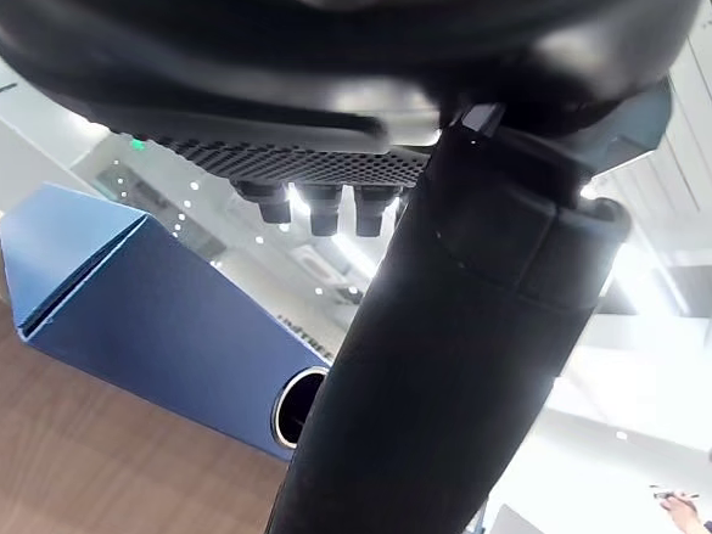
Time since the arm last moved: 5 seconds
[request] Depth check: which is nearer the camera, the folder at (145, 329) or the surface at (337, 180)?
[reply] The surface at (337, 180)
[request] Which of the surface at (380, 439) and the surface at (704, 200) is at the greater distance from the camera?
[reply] The surface at (704, 200)
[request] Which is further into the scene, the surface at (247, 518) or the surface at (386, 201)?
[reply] The surface at (247, 518)
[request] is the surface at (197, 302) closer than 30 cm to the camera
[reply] Yes
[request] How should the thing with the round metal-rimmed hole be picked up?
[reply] Grip it firmly by the spine, using the finger hole if that helps.
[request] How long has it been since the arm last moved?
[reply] The arm last moved 5 seconds ago.
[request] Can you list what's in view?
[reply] Blue binder, black gripper parts, wood-look surface, bright ceiling lights, part of a hand
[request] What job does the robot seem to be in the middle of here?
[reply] Possibly handling a blue binder
